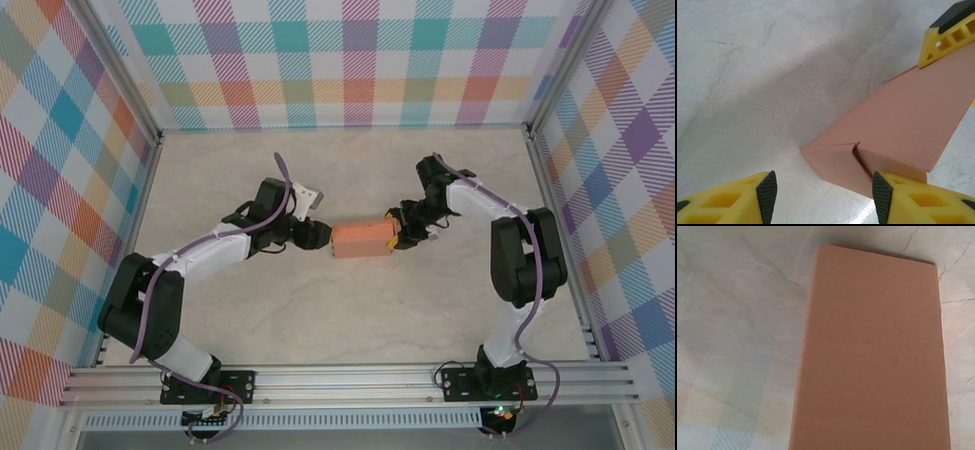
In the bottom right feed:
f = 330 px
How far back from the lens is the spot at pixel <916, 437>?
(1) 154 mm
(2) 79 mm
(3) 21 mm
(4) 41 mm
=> (2)
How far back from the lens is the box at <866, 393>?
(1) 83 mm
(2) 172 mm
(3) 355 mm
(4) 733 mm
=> (1)
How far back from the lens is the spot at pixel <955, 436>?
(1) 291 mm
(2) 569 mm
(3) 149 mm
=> (1)
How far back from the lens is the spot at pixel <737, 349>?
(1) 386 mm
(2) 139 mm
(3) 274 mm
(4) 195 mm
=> (4)
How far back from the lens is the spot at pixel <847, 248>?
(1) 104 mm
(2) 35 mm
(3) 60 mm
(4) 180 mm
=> (1)
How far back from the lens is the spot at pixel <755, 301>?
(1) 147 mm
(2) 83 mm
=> (1)
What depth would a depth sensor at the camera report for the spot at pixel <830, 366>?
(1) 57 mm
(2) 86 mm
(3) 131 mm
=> (2)
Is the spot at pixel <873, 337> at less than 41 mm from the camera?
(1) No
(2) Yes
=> (1)
